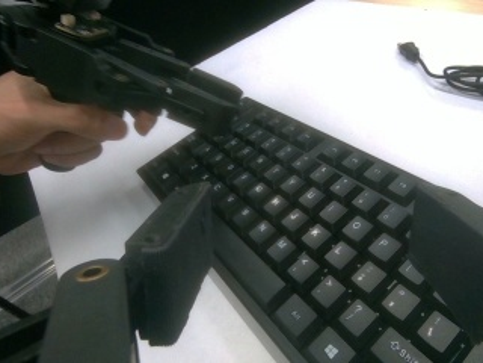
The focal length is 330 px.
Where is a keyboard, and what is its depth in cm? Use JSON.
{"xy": [314, 200], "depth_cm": 20.8}
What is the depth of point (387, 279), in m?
0.162
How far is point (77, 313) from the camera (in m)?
0.053
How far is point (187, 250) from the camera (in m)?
0.076
